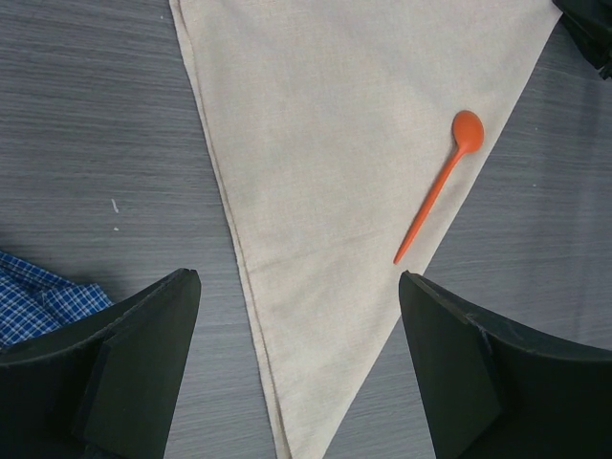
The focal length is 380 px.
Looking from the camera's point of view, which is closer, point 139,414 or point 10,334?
point 139,414

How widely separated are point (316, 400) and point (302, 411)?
17 mm

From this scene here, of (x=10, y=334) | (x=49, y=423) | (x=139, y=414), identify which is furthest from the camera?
(x=10, y=334)

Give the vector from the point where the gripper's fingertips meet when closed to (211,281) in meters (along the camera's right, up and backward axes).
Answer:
(-0.077, -0.024, -0.169)

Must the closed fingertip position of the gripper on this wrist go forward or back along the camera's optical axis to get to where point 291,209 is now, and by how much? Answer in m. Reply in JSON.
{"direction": "forward", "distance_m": 0.183}

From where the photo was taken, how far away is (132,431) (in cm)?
9.0

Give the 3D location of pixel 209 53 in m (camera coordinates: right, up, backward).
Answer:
(-0.076, 0.140, -0.292)

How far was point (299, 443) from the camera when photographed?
0.37 metres

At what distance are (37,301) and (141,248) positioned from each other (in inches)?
2.98

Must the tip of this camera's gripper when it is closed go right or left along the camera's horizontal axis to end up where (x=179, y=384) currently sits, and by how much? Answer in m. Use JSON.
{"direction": "left", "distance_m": 0.040}

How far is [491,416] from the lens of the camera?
0.251ft

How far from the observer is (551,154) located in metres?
0.44

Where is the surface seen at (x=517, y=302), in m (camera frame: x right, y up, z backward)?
(0.255, -0.086, -0.450)

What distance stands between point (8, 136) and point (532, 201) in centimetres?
50.4

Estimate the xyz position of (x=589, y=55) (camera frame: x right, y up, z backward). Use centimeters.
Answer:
(30.8, 19.2, -40.6)

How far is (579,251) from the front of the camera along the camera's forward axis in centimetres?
47.7

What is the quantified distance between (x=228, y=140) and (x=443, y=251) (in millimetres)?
249

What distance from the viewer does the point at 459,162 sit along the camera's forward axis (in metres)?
0.39

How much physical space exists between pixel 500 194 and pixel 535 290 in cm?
13.6

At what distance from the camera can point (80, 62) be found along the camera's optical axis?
264mm

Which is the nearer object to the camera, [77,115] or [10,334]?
[10,334]

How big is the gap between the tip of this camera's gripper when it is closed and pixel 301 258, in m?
0.19

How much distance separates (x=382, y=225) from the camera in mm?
367

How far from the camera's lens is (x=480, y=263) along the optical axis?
0.42m

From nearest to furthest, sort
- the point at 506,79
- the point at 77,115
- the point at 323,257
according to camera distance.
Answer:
the point at 77,115, the point at 323,257, the point at 506,79

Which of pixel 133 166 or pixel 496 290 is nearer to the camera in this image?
pixel 133 166

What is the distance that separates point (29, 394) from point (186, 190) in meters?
0.26
